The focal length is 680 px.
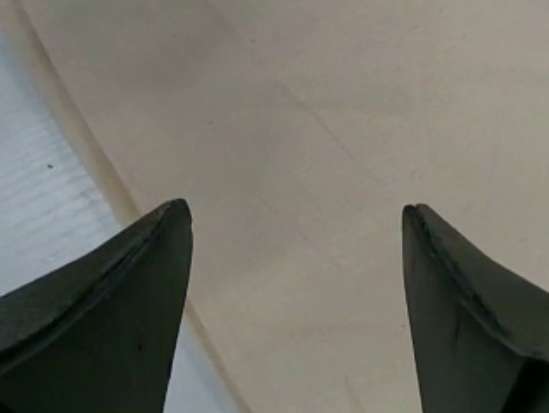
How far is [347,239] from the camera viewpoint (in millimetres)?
271

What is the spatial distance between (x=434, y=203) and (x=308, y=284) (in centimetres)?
6.0

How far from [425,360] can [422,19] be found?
153 mm

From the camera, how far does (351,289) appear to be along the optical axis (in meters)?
0.282

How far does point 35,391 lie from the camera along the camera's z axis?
0.075 metres

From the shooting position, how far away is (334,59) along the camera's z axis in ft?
0.780

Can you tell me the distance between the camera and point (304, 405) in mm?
302

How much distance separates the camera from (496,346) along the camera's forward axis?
0.074m

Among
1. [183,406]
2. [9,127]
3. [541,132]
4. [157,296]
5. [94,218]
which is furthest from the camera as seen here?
[183,406]

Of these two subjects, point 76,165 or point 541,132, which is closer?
point 76,165

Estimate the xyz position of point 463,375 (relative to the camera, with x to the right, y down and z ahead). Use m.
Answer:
(0.025, 0.022, 0.089)

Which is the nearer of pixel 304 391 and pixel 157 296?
pixel 157 296

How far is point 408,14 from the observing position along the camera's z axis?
0.776ft

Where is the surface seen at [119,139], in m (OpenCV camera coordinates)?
(-0.052, -0.023, 0.234)

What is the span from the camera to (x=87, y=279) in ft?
0.333

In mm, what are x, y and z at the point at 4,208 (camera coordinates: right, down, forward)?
(-92, 0, 239)

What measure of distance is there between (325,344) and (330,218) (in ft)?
0.194

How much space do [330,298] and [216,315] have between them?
0.046 metres

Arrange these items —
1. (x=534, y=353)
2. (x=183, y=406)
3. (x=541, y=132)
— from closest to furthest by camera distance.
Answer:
(x=534, y=353)
(x=541, y=132)
(x=183, y=406)

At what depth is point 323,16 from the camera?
0.756 feet

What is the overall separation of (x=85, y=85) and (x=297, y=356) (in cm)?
14.1

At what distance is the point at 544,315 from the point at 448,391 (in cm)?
2.2
